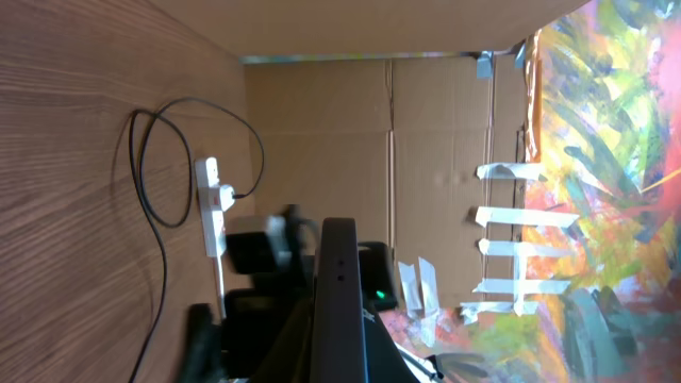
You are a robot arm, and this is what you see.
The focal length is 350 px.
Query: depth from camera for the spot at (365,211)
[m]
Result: 1.100
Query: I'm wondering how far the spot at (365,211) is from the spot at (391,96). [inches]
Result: 14.2
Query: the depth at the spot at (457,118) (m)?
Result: 1.036
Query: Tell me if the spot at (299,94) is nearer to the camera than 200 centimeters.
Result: yes
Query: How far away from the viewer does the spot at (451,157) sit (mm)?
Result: 1060
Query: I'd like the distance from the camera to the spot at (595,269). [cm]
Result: 112.4
